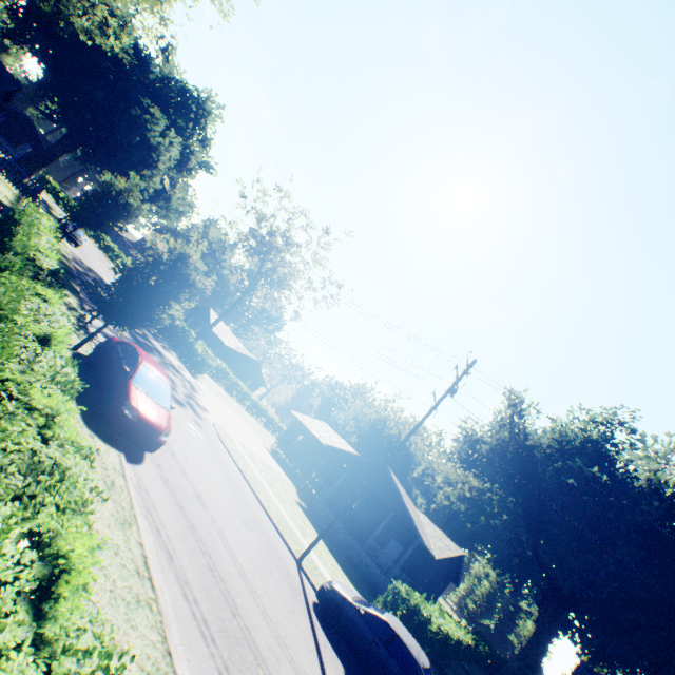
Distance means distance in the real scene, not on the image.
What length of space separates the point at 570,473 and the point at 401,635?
3818cm

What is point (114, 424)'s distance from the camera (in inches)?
336

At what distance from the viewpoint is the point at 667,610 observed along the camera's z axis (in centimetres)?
3309

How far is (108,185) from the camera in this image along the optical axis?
24.8 metres

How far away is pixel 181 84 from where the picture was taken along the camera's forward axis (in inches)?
1860

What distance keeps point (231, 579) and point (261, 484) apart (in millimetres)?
10790

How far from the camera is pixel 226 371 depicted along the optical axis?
47781mm

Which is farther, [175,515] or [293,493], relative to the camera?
[293,493]

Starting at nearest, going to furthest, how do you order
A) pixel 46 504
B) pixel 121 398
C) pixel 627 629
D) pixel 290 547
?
pixel 46 504 < pixel 121 398 < pixel 290 547 < pixel 627 629

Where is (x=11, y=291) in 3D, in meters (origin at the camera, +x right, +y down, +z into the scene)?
(-5.14, -0.72, 5.32)

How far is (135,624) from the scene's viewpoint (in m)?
4.73

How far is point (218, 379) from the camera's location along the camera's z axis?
4738 cm

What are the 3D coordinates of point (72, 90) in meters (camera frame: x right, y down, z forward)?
(-28.37, -26.45, 36.09)

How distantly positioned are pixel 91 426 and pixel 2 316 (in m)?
3.99

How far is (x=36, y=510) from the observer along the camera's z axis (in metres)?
2.63

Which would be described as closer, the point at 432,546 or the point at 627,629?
the point at 432,546

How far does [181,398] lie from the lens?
63.9 ft

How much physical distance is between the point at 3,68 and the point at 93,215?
23.1 metres

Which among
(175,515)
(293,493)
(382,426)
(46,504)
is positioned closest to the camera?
(46,504)

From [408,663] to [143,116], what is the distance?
171 ft

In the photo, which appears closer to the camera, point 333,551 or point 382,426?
point 333,551

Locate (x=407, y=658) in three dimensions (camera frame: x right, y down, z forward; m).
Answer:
(2.06, 9.41, 9.89)

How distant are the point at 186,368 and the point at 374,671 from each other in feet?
86.8
